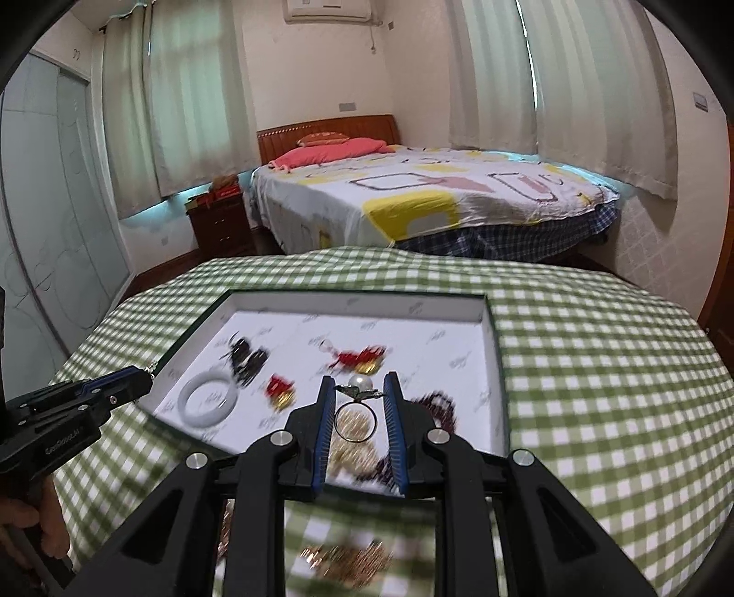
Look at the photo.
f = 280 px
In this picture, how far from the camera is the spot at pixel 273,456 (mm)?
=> The camera is 66 millimeters from the spot at pixel 273,456.
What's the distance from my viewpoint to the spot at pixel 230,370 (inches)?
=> Approximately 10.8 inches.
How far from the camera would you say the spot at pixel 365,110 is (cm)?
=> Maybe 223.6 centimeters.
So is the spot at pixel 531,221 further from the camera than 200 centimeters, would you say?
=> No.
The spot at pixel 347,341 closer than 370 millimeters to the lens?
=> Yes.
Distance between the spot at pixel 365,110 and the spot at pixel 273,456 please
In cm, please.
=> Estimated: 298.4 centimeters.
